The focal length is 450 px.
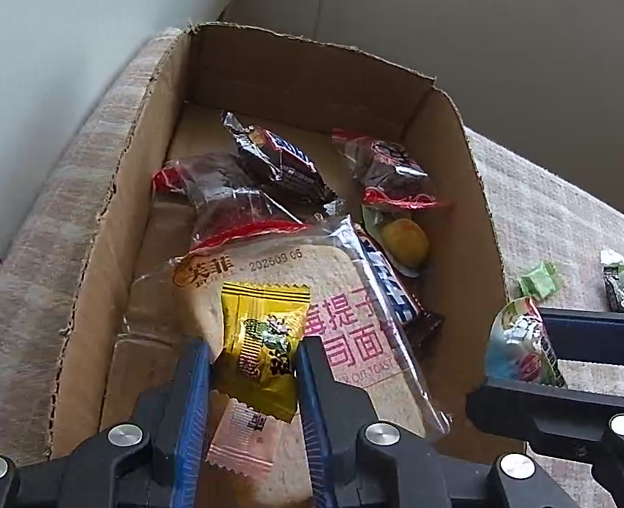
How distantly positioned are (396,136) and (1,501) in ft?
0.981

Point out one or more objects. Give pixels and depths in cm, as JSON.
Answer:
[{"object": "bread slice pack", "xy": [347, 303], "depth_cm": 17.9}, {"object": "cardboard box", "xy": [87, 305], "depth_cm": 14.0}, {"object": "yellow candy packet", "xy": [262, 341], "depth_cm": 12.2}, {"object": "round quail-egg snack pack", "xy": [521, 341], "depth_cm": 12.5}]

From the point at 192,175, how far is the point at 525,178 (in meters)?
0.292

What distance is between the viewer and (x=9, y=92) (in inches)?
6.38

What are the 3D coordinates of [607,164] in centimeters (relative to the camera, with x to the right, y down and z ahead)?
(63.7, -17.7, 79.0)

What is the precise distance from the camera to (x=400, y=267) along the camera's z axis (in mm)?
239

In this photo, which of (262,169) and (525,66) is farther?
(525,66)

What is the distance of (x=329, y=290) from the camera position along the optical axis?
7.06 inches

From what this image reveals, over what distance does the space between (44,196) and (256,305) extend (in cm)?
16.4

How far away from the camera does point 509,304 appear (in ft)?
0.440

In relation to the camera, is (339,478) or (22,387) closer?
(339,478)

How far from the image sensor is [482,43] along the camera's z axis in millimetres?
644

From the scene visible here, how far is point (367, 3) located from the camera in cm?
62.0

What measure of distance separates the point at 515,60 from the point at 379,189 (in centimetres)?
60.5

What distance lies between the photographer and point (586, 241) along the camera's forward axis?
0.345 m

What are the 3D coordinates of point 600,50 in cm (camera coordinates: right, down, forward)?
(51.3, -33.5, 60.0)

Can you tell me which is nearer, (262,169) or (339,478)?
(339,478)

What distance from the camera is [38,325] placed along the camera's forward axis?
0.179 metres
